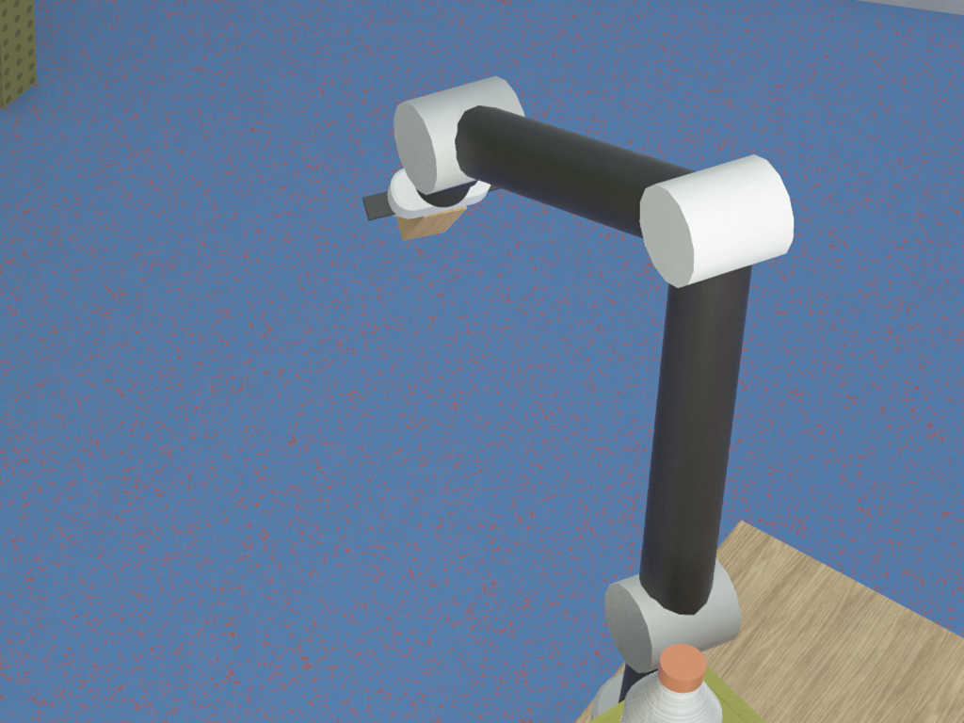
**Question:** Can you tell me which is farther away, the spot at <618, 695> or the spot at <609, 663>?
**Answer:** The spot at <609, 663>.

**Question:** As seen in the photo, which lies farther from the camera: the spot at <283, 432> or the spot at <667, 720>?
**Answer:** The spot at <283, 432>.

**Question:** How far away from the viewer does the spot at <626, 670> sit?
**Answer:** Around 2.36 m.

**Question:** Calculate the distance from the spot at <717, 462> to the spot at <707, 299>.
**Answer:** Around 0.16 m.

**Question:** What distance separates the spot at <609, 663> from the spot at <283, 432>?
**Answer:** Around 0.55 m.

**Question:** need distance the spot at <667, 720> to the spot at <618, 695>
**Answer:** Around 0.52 m.

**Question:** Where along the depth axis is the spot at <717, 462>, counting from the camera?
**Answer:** Around 2.17 m.

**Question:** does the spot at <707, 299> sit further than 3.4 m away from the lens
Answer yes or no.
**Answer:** No.

